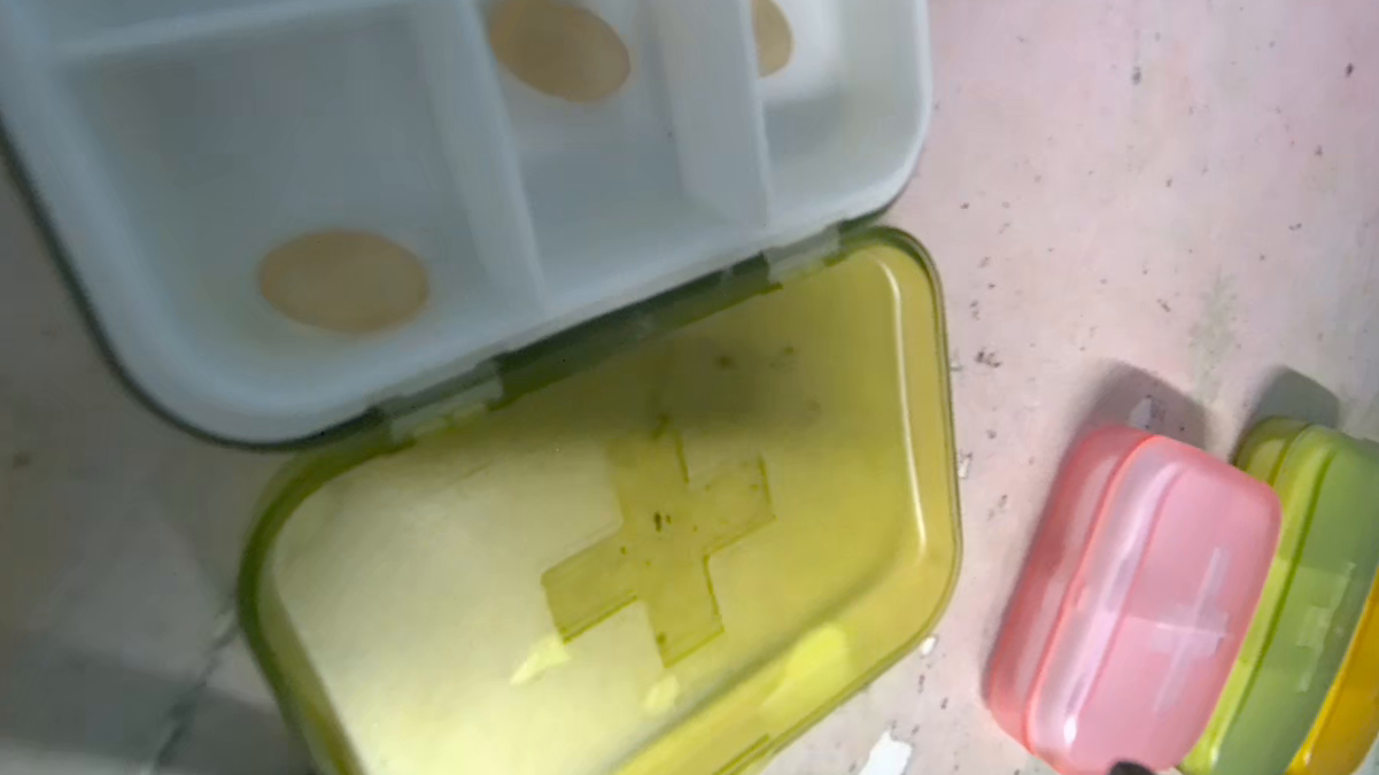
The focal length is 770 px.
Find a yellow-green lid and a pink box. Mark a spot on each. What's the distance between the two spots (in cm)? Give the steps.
Yellow-green lid: pixel (567, 595), depth ≈ 10.7 cm
Pink box: pixel (1149, 557), depth ≈ 15.8 cm
Difference in the image plane ≈ 10.9 cm
Depth difference = 15.8 - 10.7 = 5.1 cm
Distance = √(difference in the image plane² + depth difference²) = √(10.9² + 5.1²) = 12.0 cm
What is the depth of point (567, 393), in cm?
10.0
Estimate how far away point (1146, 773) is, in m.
0.087
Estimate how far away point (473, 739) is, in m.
0.104
